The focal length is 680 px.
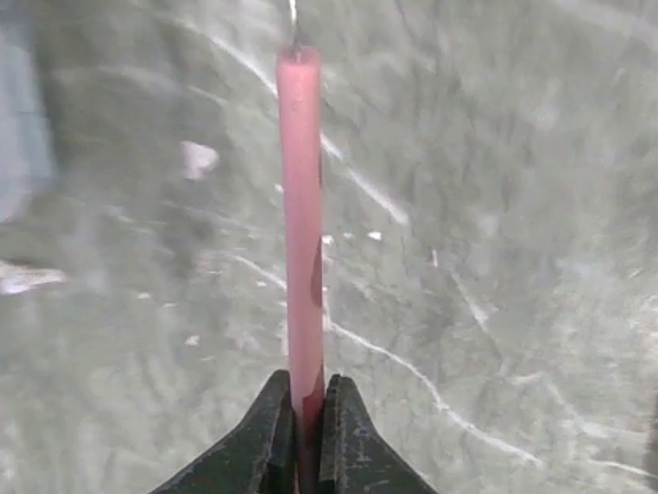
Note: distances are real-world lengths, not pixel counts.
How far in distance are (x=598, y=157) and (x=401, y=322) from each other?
0.08 meters

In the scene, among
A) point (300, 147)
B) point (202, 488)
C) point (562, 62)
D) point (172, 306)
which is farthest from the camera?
point (172, 306)

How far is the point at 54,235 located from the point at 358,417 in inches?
6.38

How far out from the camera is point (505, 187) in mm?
215

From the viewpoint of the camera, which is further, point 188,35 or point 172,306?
point 172,306

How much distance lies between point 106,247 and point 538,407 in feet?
0.52

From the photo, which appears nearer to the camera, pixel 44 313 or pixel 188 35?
pixel 188 35

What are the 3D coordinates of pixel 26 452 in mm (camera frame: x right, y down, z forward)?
(-118, 80, 261)

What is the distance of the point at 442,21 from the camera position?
203 millimetres

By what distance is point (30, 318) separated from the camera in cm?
24.4

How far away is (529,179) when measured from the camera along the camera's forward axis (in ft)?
0.70

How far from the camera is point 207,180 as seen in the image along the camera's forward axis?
0.22m

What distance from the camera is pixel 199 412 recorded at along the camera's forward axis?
0.25 m

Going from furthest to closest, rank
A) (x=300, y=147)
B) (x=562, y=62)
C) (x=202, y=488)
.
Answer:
(x=562, y=62), (x=300, y=147), (x=202, y=488)

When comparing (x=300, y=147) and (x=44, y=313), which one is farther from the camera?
(x=44, y=313)

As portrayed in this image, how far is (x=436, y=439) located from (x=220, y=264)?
0.327 ft

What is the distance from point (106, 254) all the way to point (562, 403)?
0.545ft

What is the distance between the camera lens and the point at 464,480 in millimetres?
246

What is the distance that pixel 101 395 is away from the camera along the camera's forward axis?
0.25 metres

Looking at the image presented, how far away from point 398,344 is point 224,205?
0.07 meters

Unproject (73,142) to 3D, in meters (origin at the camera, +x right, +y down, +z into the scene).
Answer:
(-0.082, -0.033, 0.224)

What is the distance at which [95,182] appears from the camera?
0.747ft

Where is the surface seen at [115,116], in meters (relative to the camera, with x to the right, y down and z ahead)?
(-0.067, -0.041, 0.220)
